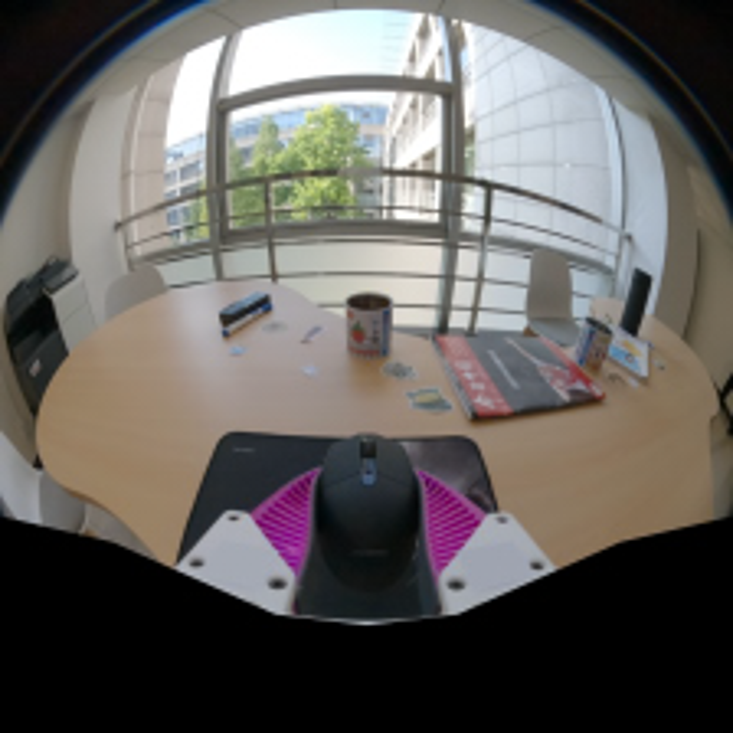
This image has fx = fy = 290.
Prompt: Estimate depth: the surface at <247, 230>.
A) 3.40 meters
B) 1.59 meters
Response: B

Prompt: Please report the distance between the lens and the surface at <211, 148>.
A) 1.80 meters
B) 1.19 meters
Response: B

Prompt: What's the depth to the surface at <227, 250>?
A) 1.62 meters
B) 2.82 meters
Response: A

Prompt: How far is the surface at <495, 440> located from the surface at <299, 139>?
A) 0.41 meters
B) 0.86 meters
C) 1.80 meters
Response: C

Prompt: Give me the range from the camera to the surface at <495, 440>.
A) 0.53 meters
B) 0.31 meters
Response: B

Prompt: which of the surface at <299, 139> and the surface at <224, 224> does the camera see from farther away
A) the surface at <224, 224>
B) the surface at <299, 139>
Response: A

